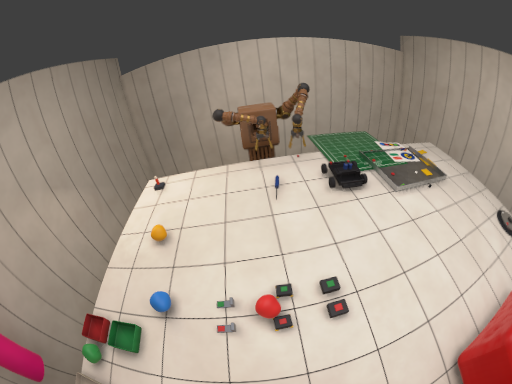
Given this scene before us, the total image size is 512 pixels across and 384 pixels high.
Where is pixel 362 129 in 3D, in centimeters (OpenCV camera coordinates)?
(178.7, -104.9, 279.3)

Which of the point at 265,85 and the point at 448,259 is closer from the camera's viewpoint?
the point at 448,259

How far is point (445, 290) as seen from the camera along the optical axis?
462mm

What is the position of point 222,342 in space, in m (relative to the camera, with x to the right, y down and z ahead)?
(-0.116, 0.520, 0.521)

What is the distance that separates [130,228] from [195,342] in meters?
0.83

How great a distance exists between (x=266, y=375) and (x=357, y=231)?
72.6 cm

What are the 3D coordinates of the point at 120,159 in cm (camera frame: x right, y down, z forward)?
(-172.5, -41.4, 202.2)

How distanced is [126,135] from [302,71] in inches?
100.61

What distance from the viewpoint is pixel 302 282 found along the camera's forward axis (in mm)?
680

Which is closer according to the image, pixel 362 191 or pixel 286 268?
pixel 286 268

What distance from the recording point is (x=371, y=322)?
0.49 meters

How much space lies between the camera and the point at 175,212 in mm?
1104

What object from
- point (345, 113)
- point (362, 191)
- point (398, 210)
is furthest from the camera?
point (345, 113)

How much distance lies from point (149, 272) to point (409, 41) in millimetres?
4124

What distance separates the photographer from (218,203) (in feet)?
3.69

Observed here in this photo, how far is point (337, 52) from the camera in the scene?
2034mm

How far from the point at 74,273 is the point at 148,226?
1.02m

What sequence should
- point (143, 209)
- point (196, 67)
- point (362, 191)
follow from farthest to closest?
1. point (196, 67)
2. point (143, 209)
3. point (362, 191)

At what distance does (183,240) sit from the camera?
36.28 inches

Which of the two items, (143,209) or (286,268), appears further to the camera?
(143,209)

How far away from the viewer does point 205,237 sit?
3.035 feet

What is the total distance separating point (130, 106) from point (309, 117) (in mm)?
2639

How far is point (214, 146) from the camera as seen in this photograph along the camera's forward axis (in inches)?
109.09
